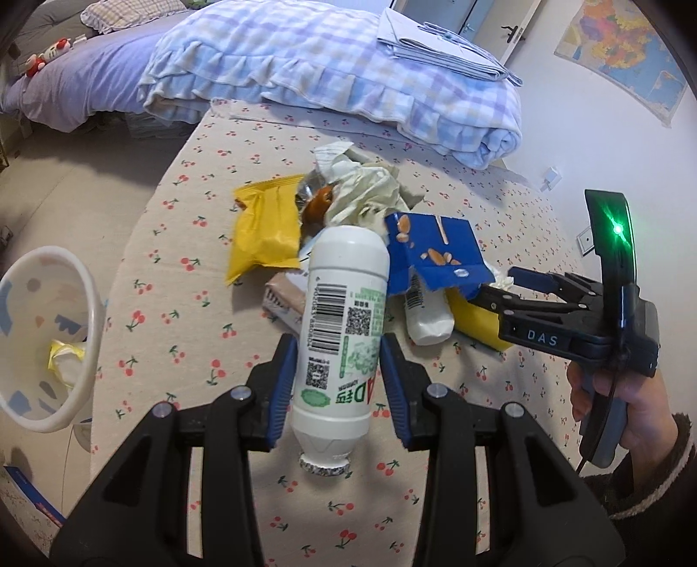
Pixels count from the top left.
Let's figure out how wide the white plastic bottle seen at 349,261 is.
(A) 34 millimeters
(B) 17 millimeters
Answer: A
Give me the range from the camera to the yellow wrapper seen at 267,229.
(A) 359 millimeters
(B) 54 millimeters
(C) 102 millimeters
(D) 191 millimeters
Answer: D
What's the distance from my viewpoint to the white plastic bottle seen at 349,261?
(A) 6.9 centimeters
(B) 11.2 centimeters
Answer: B
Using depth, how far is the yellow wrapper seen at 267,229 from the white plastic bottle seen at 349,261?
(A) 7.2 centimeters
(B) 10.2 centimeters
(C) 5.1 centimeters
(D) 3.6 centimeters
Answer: B
